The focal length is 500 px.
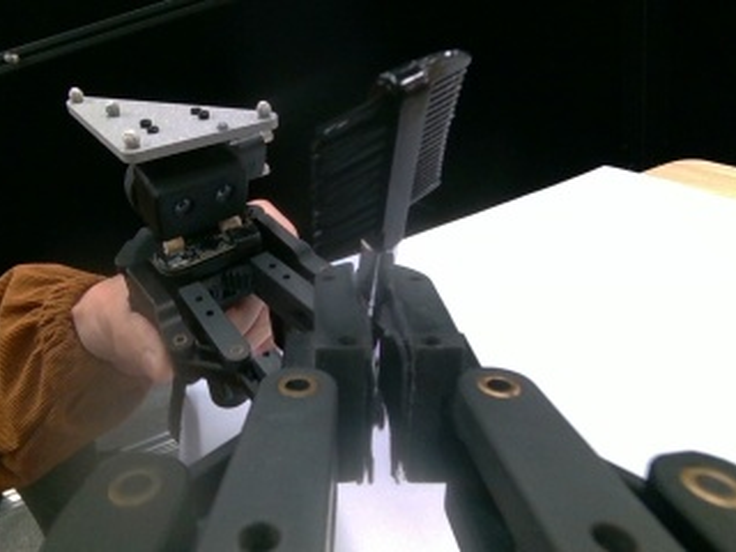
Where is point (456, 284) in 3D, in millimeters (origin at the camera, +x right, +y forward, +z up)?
(78, 455, -7)

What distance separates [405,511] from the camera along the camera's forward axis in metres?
0.270

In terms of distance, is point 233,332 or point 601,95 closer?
point 233,332

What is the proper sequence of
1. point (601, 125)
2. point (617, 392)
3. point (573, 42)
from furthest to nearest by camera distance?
point (601, 125), point (573, 42), point (617, 392)

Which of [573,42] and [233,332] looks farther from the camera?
[573,42]

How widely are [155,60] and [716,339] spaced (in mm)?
997

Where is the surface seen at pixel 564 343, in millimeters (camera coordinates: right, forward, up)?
(134, 356, -47)

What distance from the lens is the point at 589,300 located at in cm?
39.0

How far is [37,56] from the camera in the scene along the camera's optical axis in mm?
892

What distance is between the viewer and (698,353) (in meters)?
0.321

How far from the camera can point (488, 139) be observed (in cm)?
115.5

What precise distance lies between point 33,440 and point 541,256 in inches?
16.21

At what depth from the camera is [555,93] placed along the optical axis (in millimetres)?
1150

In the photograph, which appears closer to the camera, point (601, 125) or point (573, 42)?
point (573, 42)

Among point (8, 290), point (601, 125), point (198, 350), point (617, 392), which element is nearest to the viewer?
point (198, 350)

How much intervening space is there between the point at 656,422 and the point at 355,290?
25.1 centimetres

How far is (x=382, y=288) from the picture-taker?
10.3 centimetres

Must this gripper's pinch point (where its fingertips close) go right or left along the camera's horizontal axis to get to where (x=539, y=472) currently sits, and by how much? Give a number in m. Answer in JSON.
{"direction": "right", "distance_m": 0.020}

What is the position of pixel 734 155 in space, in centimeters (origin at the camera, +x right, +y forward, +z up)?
(80.7, 117.5, 26.8)

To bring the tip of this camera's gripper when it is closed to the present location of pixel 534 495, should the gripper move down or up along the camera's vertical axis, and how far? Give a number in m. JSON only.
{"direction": "down", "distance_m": 0.017}

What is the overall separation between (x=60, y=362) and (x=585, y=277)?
0.381 m

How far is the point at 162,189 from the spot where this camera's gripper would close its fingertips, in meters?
0.127

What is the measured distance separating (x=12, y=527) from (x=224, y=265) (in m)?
1.404

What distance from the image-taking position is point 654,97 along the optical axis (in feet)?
3.828

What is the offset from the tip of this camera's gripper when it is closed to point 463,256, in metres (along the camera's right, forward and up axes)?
(0.093, 0.383, 0.025)

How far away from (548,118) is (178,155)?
112.1 centimetres

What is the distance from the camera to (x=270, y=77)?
3.280ft
